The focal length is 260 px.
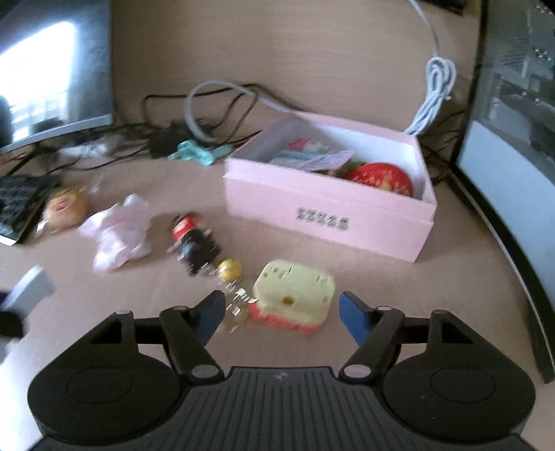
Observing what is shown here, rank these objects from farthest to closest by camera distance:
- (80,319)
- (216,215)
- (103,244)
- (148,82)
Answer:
(148,82), (216,215), (103,244), (80,319)

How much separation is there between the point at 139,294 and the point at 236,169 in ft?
0.457

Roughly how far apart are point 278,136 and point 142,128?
30.0 cm

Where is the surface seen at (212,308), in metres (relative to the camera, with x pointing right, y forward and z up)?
(-0.031, 0.111, -0.032)

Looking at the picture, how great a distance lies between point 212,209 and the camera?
0.276 metres

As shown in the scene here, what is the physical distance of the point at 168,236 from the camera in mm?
243

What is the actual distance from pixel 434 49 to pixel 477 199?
0.814ft

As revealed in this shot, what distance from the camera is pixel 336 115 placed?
1.277 ft

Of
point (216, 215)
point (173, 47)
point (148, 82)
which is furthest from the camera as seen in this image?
point (148, 82)

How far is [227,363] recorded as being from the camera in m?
0.155

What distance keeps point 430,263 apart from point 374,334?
0.190m

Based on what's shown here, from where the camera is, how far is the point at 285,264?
0.173 meters

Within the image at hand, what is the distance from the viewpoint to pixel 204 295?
0.194 metres

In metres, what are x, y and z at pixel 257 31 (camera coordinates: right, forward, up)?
(-0.038, 0.307, 0.320)

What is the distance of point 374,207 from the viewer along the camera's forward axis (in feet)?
0.658

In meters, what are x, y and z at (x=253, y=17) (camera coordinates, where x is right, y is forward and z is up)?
(-0.044, 0.290, 0.340)

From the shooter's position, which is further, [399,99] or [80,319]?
[399,99]

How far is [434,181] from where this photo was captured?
0.348 meters

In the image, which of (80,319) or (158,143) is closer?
(80,319)

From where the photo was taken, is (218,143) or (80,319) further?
(218,143)

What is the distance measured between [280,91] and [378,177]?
10.31 inches

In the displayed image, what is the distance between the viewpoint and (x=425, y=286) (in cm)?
20.5

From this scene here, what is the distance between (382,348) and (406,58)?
1.395 ft
